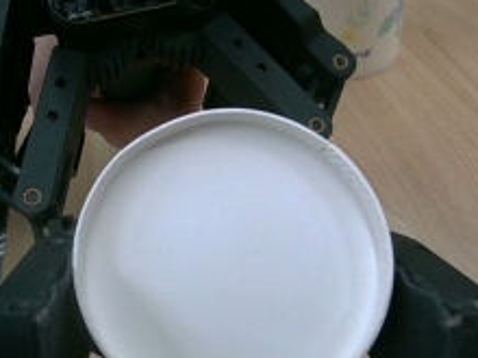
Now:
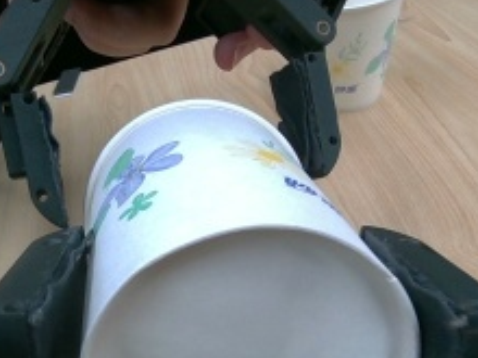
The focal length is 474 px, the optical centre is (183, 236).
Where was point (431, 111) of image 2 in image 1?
[454, 65]
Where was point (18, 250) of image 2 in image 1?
hidden
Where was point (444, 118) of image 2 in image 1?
[469, 70]
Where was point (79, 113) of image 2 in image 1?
hidden
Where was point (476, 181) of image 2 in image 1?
out of view
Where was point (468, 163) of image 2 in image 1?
out of view
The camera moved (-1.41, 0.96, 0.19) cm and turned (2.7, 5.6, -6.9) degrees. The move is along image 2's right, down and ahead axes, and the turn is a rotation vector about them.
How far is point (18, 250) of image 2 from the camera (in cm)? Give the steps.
Same point in image 1: hidden, so can't triangulate
Depth by eye ≈ 31.9 cm
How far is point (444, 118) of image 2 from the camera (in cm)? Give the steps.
Same point in image 1: (469, 70)
Lens distortion: small
Without the rotation = (469, 70) rotated by (-2.7, -5.6, 6.9) degrees = (421, 133)
Parallax in x = 421 − 444 = -23 px
Pixels from centre = 421 − 183 = 238 px
Depth = (focal length × move right − pixels from centre × move ahead) ÷ parallax = (474 × (-1.41) − 238 × 0.19) ÷ (-23) = (-668.34 − 45.22) ÷ (-23) = -713.56 ÷ (-23) = 31.0 cm
